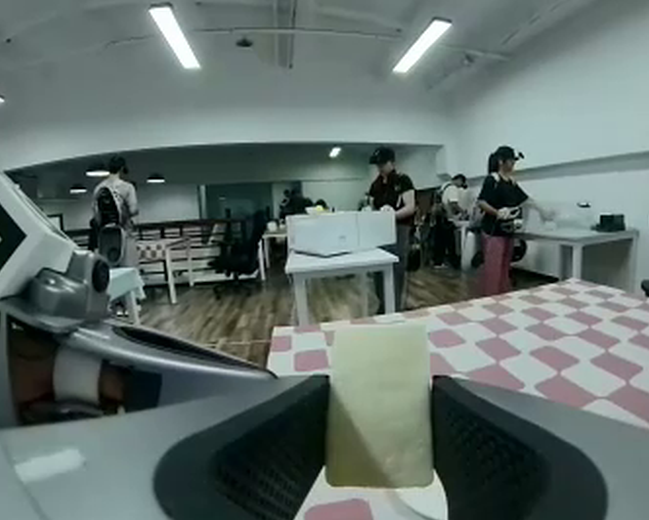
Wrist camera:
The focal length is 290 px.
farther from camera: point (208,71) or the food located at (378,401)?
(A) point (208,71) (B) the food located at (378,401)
A
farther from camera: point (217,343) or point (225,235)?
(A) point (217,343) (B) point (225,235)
B
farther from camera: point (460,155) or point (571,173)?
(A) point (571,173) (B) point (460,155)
B
